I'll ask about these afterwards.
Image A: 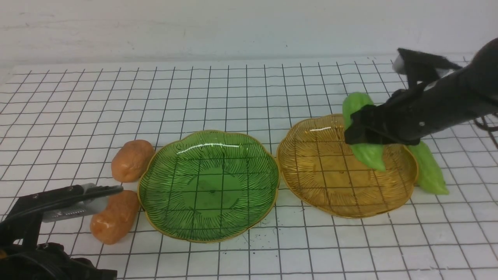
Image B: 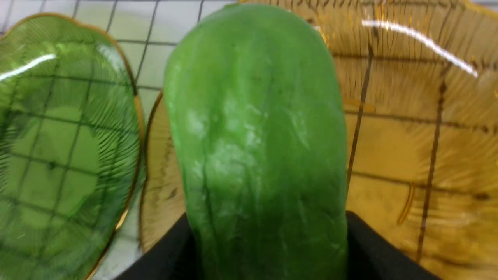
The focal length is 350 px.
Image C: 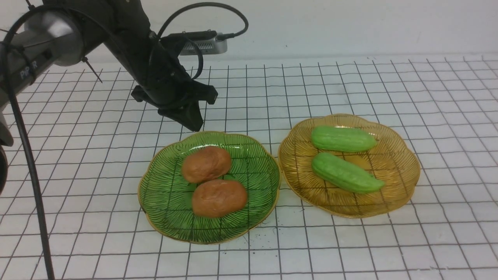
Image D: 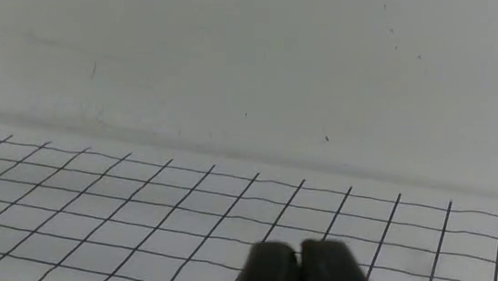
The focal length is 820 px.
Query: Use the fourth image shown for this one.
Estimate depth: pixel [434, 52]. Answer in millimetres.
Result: 763
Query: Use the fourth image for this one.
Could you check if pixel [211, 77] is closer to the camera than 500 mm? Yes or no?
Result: No.
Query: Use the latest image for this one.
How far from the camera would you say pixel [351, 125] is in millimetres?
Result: 825
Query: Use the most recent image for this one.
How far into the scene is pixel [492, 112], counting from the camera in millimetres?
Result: 770
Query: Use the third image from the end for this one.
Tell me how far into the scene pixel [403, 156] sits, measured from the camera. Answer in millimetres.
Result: 237
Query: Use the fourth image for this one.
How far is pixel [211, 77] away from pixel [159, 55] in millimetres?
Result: 61
